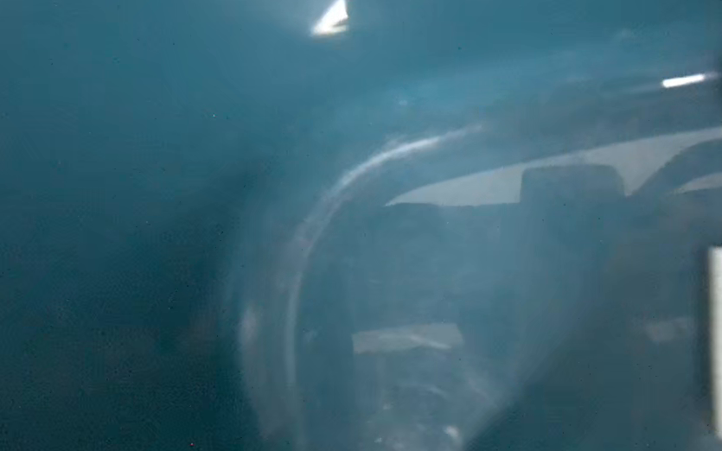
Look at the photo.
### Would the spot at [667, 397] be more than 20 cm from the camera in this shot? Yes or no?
no

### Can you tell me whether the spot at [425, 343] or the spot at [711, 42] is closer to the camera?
the spot at [711, 42]

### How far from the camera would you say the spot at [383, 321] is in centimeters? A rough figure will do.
approximately 10 cm

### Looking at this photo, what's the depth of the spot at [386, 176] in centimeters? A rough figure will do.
approximately 10 cm

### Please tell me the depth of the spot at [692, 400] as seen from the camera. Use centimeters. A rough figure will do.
approximately 8 cm

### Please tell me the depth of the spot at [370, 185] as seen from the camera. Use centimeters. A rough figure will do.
approximately 10 cm

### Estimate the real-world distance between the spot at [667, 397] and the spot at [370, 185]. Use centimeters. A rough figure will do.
approximately 6 cm

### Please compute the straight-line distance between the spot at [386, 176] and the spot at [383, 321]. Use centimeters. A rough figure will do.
approximately 2 cm

